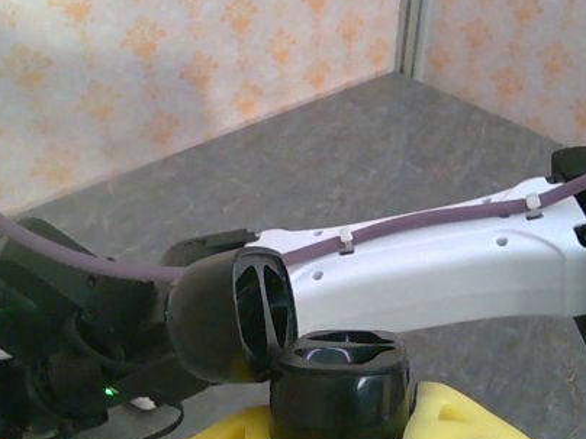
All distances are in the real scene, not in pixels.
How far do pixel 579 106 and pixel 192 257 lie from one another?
0.721 meters

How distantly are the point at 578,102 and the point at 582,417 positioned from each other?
53.4cm

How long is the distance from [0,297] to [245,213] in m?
0.402

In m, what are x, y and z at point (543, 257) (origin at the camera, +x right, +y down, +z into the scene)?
(0.119, 0.018, 0.263)

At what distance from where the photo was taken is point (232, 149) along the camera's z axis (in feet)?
2.646

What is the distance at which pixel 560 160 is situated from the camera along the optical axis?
0.303 m

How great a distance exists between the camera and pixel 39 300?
0.305 m

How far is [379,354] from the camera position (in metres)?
0.087

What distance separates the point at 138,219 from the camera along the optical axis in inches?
26.88

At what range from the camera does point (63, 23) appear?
642 mm

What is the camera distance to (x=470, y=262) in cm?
27.3

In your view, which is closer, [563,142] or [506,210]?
[506,210]

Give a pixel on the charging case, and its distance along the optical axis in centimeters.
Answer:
(338, 435), 7.4 centimeters

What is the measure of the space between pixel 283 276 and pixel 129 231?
592mm

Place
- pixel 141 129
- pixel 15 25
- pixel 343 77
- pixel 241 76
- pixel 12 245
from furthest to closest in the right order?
pixel 343 77 → pixel 241 76 → pixel 141 129 → pixel 15 25 → pixel 12 245

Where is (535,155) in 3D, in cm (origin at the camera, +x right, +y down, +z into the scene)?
(34.7, -9.1, 79.2)

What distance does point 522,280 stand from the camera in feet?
0.895

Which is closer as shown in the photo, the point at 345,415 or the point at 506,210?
the point at 345,415
